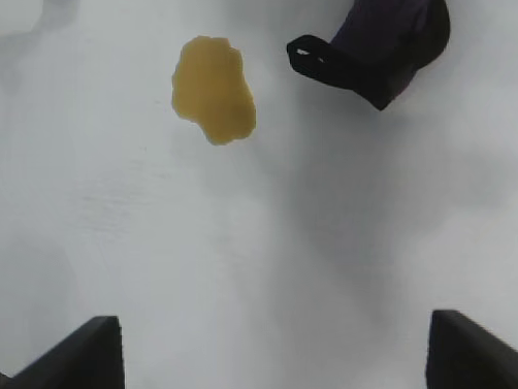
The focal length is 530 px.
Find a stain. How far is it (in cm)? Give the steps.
Location: (213, 96)
Endpoints: (195, 38), (224, 144)
Size in the image = sqrt((224 - 195)^2 + (144 - 38)^2) = 110 px
Physical size: about 7.0 cm
Distance from the camera = focal length * physical size / size in the image = 530 * 7.0 / 110 = 33.7 cm
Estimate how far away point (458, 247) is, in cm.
27.6
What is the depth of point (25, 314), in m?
0.486
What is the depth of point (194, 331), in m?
0.377
